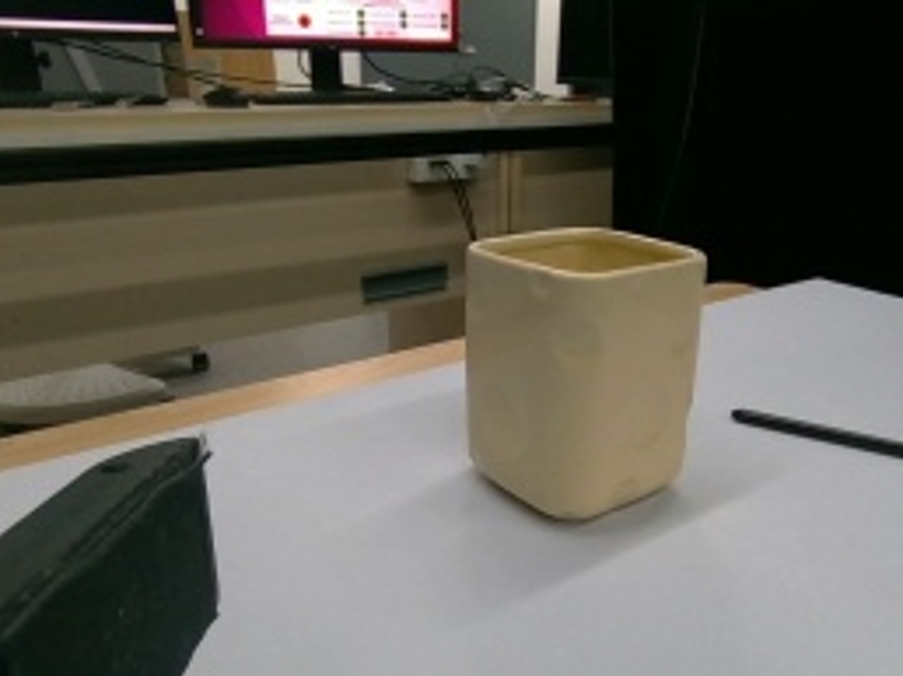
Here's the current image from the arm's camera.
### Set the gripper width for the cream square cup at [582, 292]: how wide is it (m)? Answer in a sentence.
To fit around the cream square cup at [582, 292], the fingers should spread 0.098m.

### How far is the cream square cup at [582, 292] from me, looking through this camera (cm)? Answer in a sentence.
The camera sees the cream square cup at [582, 292] at a depth of 27.8cm.

